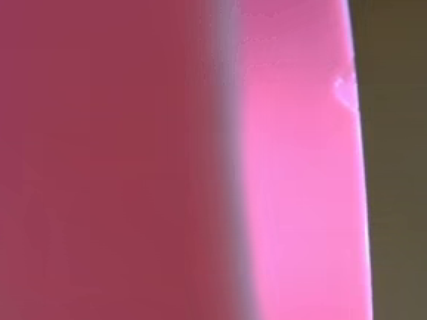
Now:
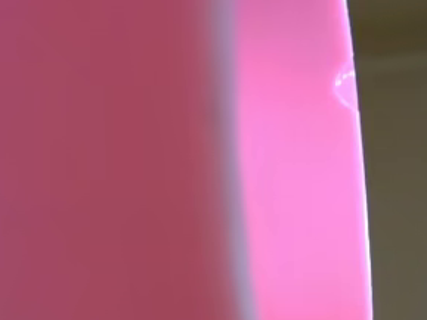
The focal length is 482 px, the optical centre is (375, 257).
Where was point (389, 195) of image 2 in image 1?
[376, 126]
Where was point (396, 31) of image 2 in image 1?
out of view
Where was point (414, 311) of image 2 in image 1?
out of view
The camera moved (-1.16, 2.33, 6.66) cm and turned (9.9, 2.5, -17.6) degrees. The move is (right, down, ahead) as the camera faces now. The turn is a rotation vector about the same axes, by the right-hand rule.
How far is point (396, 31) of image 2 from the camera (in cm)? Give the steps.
Match in image 1: out of view, so can't triangulate
Depth by eye ≈ 75.7 cm
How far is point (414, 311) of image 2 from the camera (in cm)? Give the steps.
Match in image 1: out of view, so can't triangulate
Depth by eye ≈ 75.5 cm
